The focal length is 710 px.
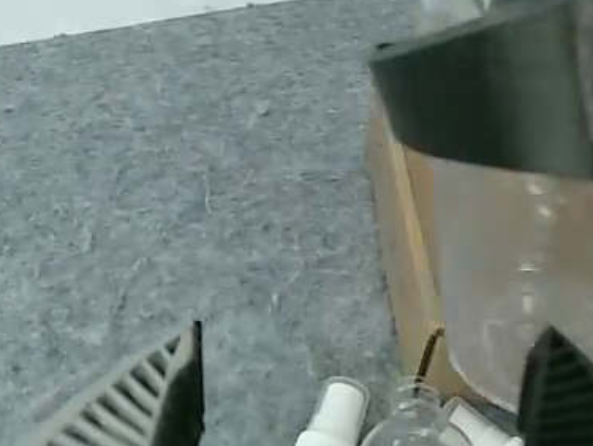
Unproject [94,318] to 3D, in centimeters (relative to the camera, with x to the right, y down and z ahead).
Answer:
(-7.9, 3.8, 27.8)

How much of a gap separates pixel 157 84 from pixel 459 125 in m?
0.315

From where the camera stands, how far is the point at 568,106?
0.077m

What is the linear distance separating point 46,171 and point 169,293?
0.100 m

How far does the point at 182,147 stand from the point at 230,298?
97 mm

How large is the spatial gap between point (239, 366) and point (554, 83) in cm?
20.5

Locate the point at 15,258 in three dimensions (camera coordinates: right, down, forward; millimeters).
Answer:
(-119, 15, 299)

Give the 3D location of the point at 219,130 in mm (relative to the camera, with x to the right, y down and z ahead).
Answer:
(-39, -46, 357)

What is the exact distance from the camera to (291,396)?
25.7cm

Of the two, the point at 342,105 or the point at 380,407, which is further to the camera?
the point at 342,105

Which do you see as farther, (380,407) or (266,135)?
(266,135)

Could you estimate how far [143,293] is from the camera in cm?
28.6

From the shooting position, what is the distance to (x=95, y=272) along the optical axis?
0.294 m

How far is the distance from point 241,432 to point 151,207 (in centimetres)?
11.7

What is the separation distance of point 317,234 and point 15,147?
15.9 cm

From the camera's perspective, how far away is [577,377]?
0.110m

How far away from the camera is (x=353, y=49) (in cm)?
40.2

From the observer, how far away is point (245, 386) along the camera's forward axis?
259mm

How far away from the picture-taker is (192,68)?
1.292 feet

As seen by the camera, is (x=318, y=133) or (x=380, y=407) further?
(x=318, y=133)

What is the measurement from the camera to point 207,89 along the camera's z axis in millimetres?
380
